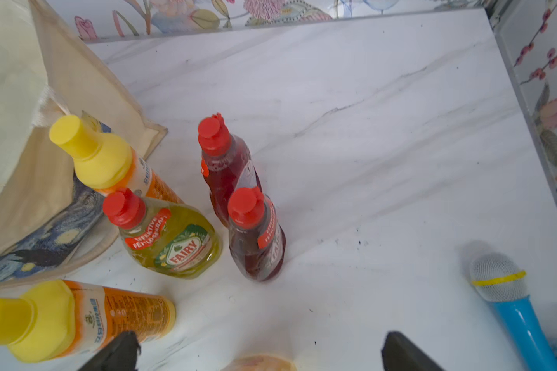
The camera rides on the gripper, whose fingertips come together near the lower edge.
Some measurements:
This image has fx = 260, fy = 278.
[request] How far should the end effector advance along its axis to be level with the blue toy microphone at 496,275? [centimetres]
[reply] Ignoring sideways offset, the blue toy microphone at 496,275 is ahead of the fingertips along the gripper's axis by 17.3 centimetres.
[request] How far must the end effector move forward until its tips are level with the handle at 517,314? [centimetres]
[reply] Depth-wise, along the approach, the handle at 517,314 lies in front of the fingers by 14.7 centimetres.
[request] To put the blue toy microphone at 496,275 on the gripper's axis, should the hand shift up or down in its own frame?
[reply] In the tool frame, pointing straight at the blue toy microphone at 496,275 requires the gripper to move down.
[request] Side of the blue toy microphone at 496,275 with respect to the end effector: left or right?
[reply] The blue toy microphone at 496,275 lies to the gripper's right.
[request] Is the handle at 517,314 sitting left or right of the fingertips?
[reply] Relative to my fingers, the handle at 517,314 is on my right.
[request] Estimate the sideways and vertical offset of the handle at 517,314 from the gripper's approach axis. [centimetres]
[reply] The in-plane displacement from the gripper axis to the handle at 517,314 amounts to 28.8 centimetres to the right and 14.8 centimetres down.
